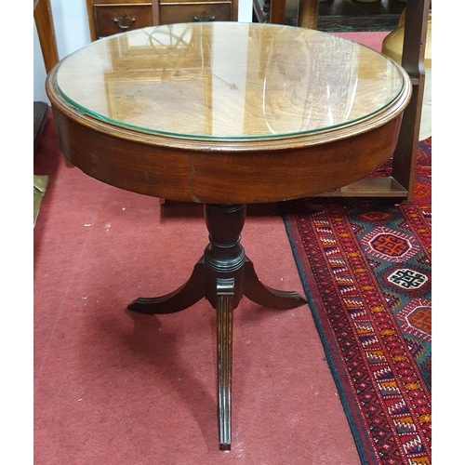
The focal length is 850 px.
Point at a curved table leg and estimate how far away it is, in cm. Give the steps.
Location: (174, 297)
Edge pixels: (138, 312), (204, 281)
Apparent size = sqrt((204 - 138)^2 + (312 - 281)^2) = 73 px
Actual size: about 15.6 cm
Distance = focal length * actual size / apparent size = 850 * 15.6 / 73 = 181.6 cm
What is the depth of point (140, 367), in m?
1.74
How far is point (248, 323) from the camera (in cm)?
185.7
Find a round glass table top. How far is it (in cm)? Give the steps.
Location: (229, 81)
Edge pixels: (56, 78), (405, 81)
Apparent size = sqrt((405 - 56)^2 + (81 - 78)^2) = 349 px
Actual size: about 59.3 cm
Distance = focal length * actual size / apparent size = 850 * 59.3 / 349 = 144.4 cm
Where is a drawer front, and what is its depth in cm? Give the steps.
Location: (194, 12)
Edge pixels: (160, 14), (230, 11)
Apparent size = sqrt((230 - 160)^2 + (14 - 11)^2) = 70 px
Actual size: about 19.8 cm
Distance = focal length * actual size / apparent size = 850 * 19.8 / 70 = 240.4 cm
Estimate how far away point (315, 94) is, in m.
1.39
